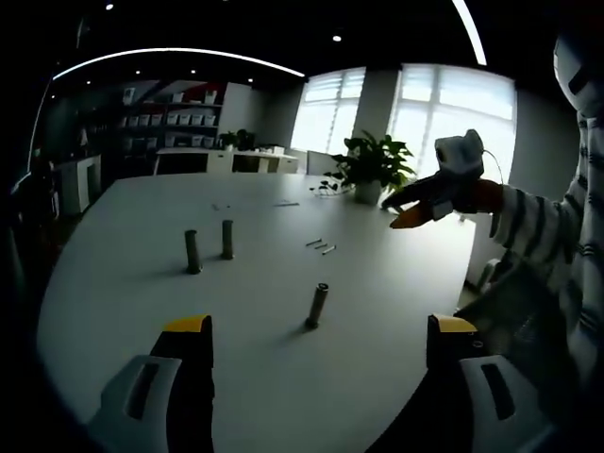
[request] How far off is point (223, 272) from point (348, 129)? Measure in inches. No need to be exact. Return JSON.
[reply] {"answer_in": 135}
[request] Depth estimate for point (218, 124), please. Measure in inches. No need to be exact. Return JSON.
[reply] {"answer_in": 163}
[request] Depth check: which is nearer the camera, point (223, 272) or point (361, 116)? Return JSON.
[reply] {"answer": "point (223, 272)"}
[request] Point (342, 288) or point (368, 340): which one is farther away from the camera? Return JSON.
[reply] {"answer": "point (342, 288)"}
[request] Guess how far point (265, 218) is from the lens. Measure in inches. No need to be exact. Return JSON.
[reply] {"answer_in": 20}
[request] What depth would a depth sensor at the camera report for point (348, 129)? Measure in inches. No need to be exact. Return JSON.
[reply] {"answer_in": 123}
